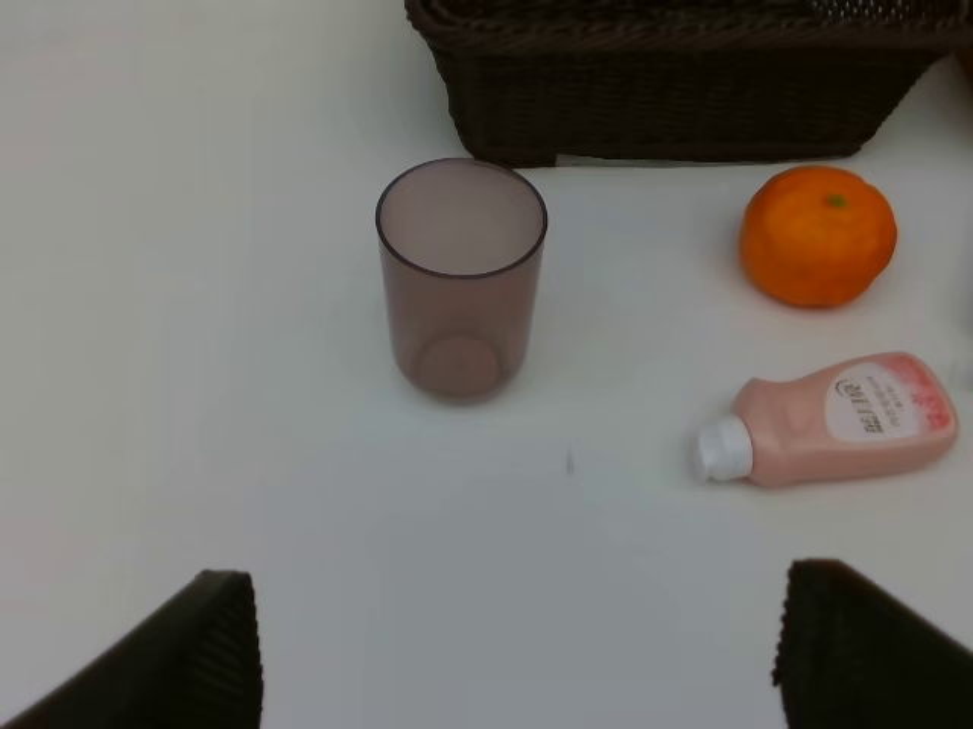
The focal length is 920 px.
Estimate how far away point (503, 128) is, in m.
0.51
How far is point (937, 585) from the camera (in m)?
0.39
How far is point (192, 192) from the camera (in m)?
0.52
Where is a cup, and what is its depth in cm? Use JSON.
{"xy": [459, 277], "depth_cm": 35.7}
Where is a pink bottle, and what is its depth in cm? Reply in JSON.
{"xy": [844, 424], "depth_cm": 40.3}
